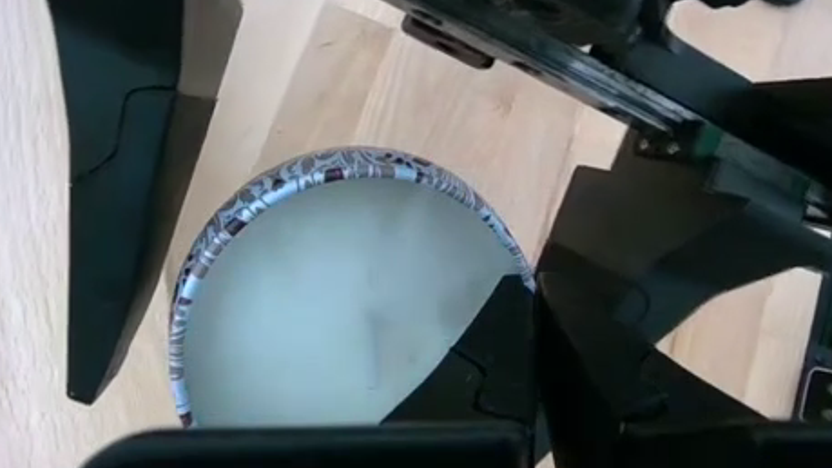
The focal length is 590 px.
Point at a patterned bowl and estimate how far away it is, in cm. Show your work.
Pixel: (354, 253)
Edge pixels: (180, 416), (456, 178)
Span in the image = √((456 - 180)² + (416 - 178)²) = 364 px
Actual span ≈ 6.0 cm
Depth = focal length · actual span / span in the image = 590 · 6.0 / 364 = 9.7 cm
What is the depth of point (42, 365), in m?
0.195
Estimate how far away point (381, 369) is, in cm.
10.7
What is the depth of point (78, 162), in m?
0.080
